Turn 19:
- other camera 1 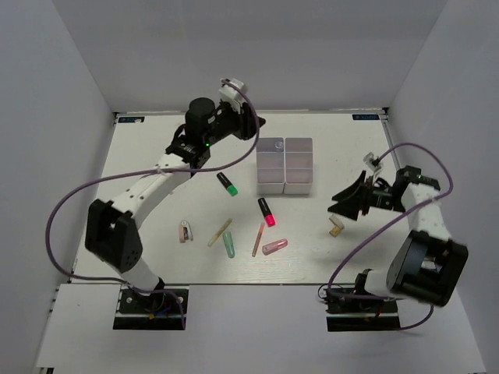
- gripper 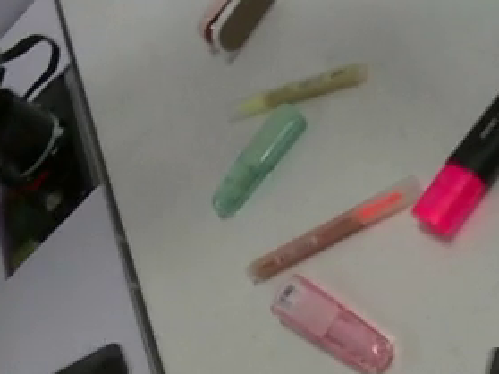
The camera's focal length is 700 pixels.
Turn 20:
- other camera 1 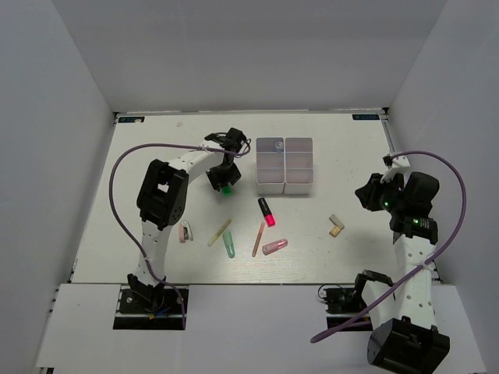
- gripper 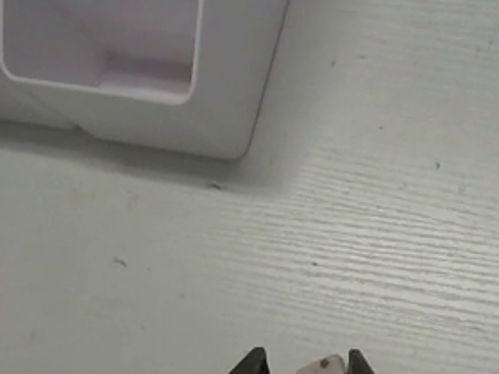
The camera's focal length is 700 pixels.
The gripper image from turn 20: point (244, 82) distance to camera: 0.338 m
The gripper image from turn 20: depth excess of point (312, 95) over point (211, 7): 0.062 m
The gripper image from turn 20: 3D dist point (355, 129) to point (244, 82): 0.057 m
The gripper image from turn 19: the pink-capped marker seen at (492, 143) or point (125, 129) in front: the pink-capped marker seen at (492, 143)
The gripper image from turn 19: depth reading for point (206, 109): 0.562 m
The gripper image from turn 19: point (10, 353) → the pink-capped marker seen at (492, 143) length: 0.420 m
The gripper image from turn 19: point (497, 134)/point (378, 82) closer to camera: point (497, 134)
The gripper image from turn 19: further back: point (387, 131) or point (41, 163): point (41, 163)
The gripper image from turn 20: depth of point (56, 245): 0.378 m
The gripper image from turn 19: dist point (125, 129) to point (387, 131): 0.280 m
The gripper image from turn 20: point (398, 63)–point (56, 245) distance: 0.198 m
